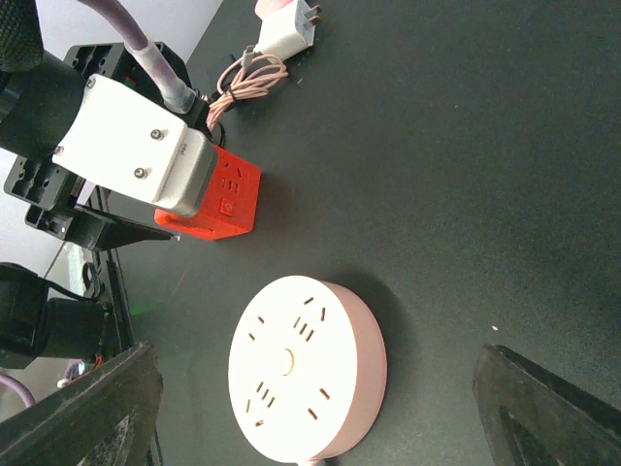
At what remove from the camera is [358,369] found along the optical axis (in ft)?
0.60

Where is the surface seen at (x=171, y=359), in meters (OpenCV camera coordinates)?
(-0.124, 0.114, 0.345)

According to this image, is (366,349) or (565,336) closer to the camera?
(565,336)

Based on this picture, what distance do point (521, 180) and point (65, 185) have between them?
9.25 inches

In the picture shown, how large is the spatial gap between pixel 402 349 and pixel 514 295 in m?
0.06

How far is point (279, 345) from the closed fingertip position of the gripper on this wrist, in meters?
0.13

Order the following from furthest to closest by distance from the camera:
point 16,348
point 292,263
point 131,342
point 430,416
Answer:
point 131,342, point 16,348, point 292,263, point 430,416

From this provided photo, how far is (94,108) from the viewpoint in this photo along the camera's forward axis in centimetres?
18.9

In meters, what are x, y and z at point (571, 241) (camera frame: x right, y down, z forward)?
(0.115, 0.003, 0.163)

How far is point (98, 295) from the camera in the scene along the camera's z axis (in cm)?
47.0

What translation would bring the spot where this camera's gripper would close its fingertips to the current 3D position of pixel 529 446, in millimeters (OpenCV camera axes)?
(43, 11, -18)

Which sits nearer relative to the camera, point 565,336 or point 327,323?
point 565,336

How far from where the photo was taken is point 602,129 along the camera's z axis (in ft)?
0.55

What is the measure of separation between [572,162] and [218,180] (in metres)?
0.23

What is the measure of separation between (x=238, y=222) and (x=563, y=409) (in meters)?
0.27

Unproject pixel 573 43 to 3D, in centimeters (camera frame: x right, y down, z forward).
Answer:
(13.2, -9.4, 18.5)

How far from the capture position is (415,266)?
209 millimetres

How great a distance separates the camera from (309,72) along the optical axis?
329 millimetres

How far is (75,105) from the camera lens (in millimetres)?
192

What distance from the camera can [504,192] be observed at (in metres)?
0.19

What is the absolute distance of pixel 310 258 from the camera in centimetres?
26.4

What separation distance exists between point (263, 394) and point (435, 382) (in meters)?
0.10

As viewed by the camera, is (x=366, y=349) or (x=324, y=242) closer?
(x=366, y=349)

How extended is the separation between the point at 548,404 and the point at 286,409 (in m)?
0.16

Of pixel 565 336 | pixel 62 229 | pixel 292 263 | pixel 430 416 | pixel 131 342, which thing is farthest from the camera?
pixel 131 342

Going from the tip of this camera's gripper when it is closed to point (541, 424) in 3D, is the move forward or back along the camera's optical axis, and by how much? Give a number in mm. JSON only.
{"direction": "back", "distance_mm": 27}

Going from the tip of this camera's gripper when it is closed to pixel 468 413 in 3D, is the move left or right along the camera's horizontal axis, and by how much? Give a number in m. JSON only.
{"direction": "right", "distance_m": 0.071}
